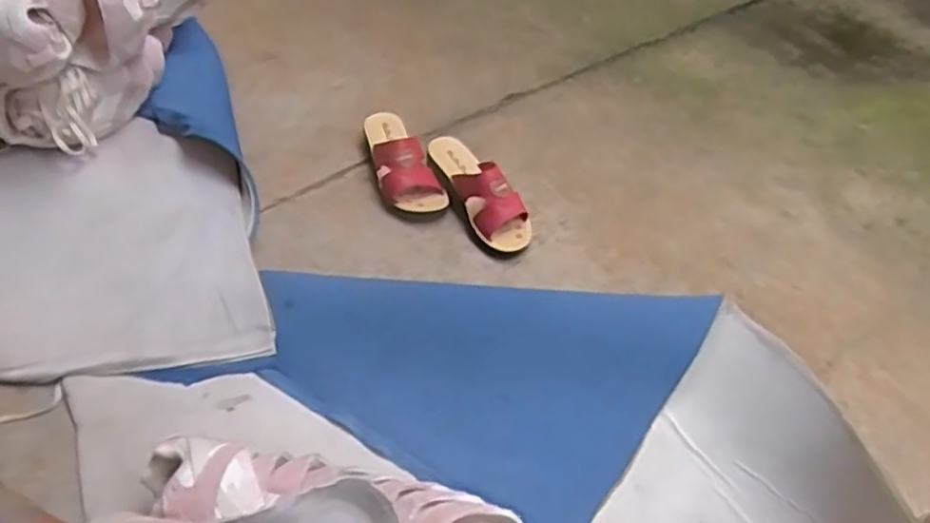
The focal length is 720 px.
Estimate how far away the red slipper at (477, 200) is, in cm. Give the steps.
Edges: (448, 136), (517, 253)
Real size across the line of sight ~ 19.8 cm
Size in the image = sqrt((517 - 448)**2 + (253 - 136)**2) = 136 px
Distance from the camera = focal length * real size / size in the image = 720 * 19.8 / 136 = 104.8 cm
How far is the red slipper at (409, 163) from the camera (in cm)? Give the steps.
Edges: (372, 114), (424, 214)
Real size across the line of sight ~ 17.0 cm
Size in the image = sqrt((424 - 372)**2 + (214 - 114)**2) = 113 px
Distance from the camera = focal length * real size / size in the image = 720 * 17.0 / 113 = 108.3 cm
